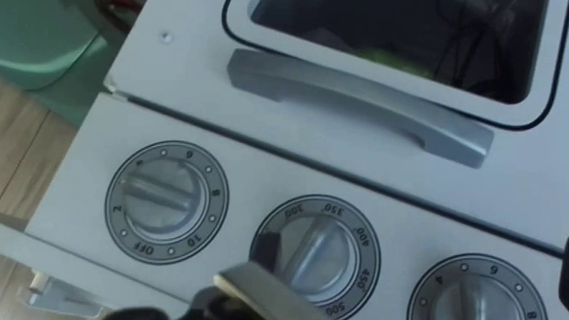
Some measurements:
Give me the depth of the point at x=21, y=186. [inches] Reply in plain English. Relative to the camera, the point at x=21, y=186 sits at a depth of 48.7 in.
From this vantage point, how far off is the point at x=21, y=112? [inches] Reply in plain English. Relative to the camera, the point at x=21, y=112 sits at a depth of 51.2 in.
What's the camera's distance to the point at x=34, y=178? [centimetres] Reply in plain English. The distance from the camera to the point at x=34, y=178 is 124.0 cm.
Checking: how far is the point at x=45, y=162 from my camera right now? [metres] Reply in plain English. Relative to the camera, the point at x=45, y=162 sits at a depth of 1.251 m.
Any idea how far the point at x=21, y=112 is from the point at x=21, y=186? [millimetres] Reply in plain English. A string stretched from the point at x=21, y=112 to the point at x=21, y=186 would measure 186 mm.
